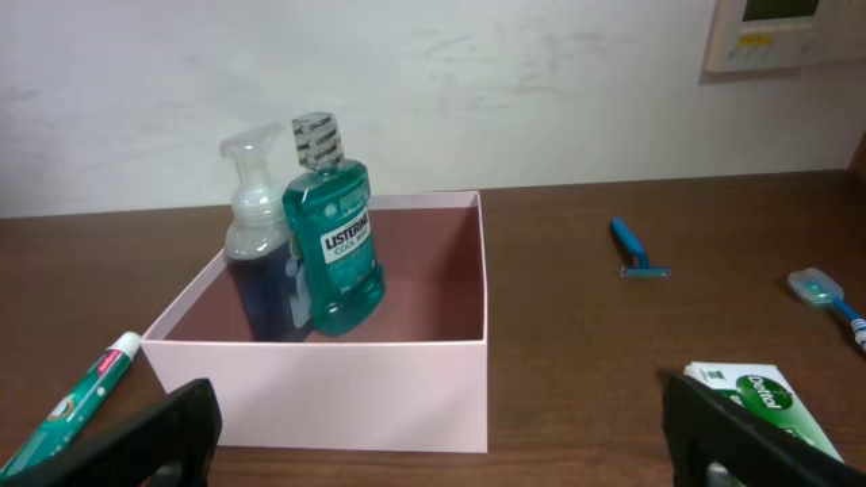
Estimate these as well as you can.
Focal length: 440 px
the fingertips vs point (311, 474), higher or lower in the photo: higher
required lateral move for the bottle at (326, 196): left
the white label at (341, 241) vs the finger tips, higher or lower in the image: higher
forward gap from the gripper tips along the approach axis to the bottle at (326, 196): 22.7 cm
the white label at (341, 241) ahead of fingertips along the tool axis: 23.2 cm
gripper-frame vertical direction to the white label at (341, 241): down
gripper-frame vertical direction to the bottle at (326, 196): down
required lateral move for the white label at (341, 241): left
